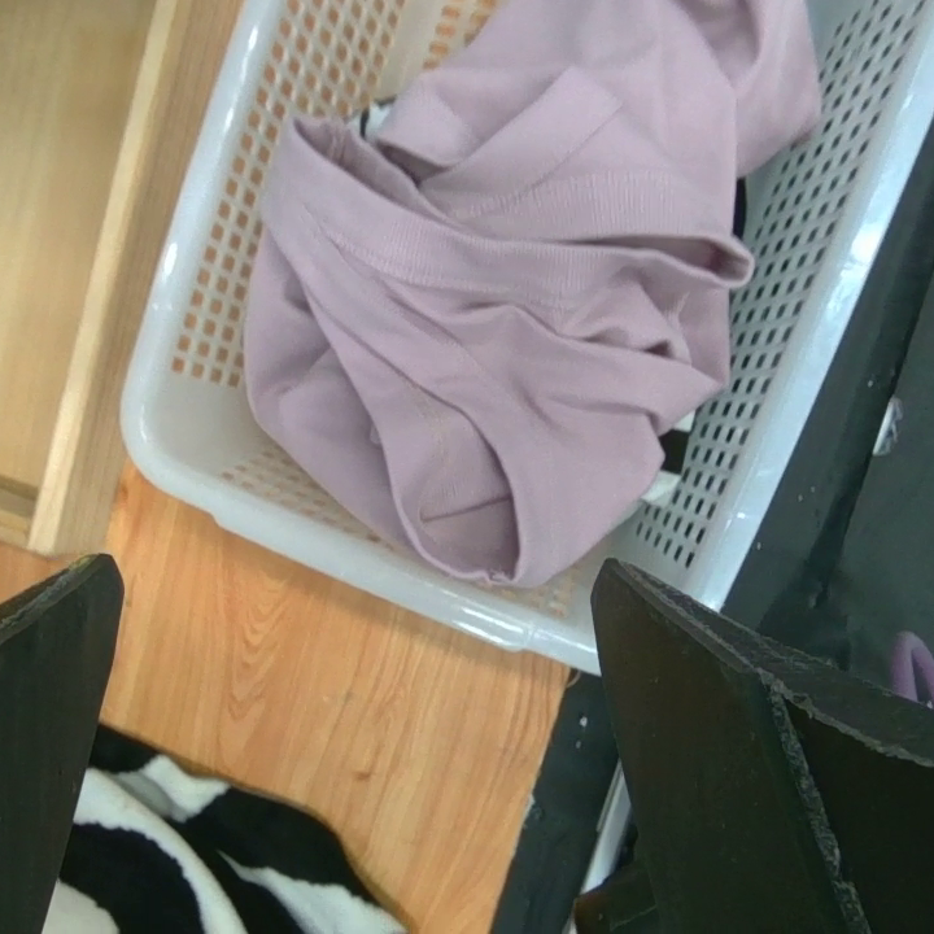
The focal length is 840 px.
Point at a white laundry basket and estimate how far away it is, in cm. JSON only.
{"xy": [323, 53], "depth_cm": 39.1}
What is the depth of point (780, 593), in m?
0.40
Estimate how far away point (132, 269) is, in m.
0.45
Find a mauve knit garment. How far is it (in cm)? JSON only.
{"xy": [501, 257], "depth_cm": 30.3}
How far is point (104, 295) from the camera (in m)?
0.44
